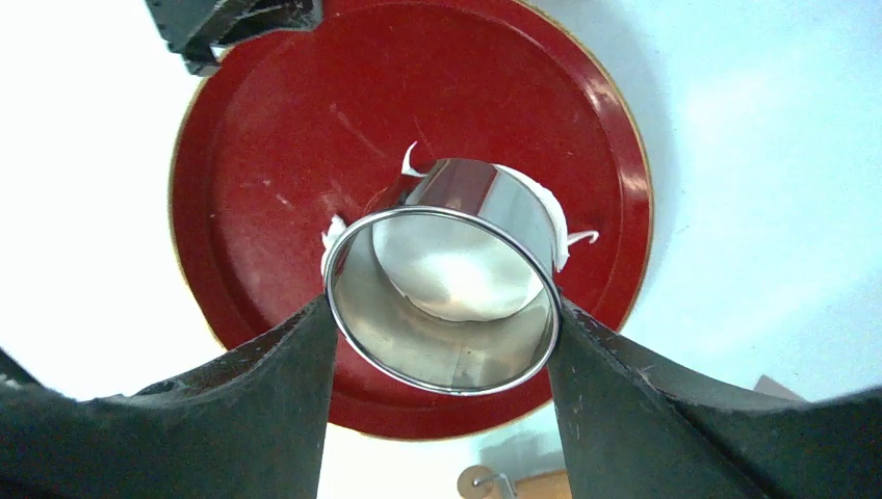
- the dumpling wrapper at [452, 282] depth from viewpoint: 0.153 m
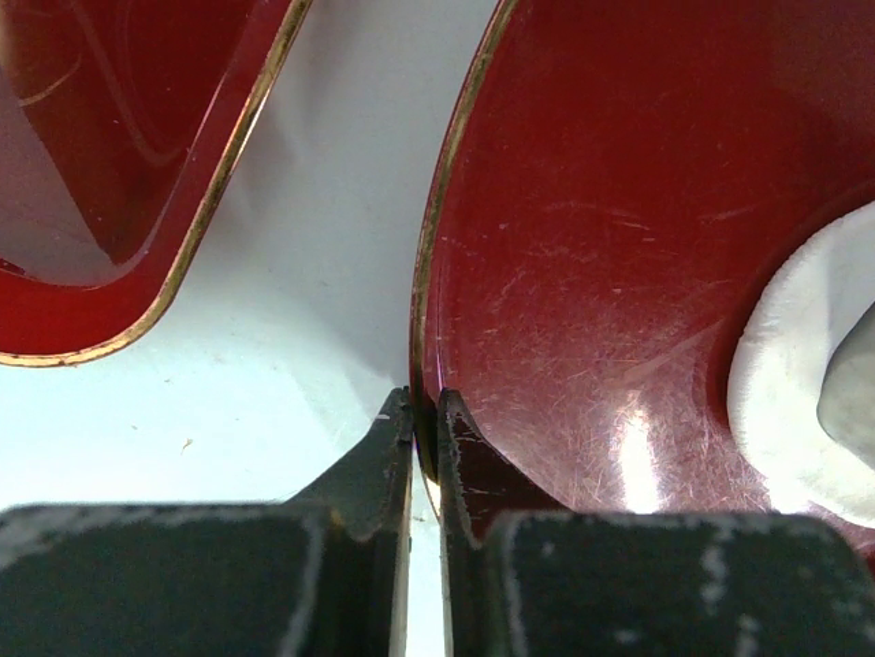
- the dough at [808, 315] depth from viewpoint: 0.161 m
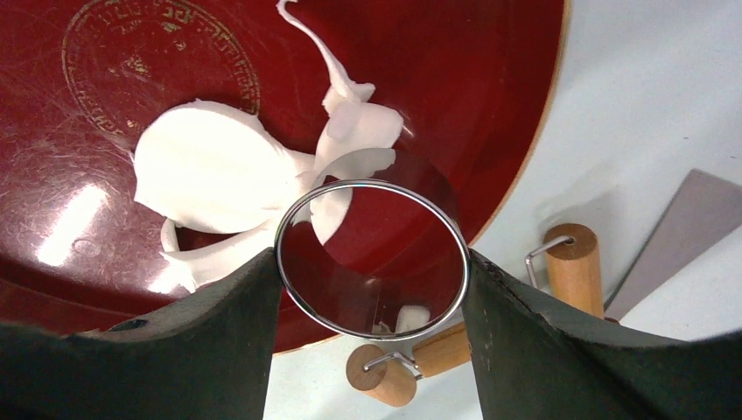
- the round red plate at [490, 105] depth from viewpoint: 0.172 m
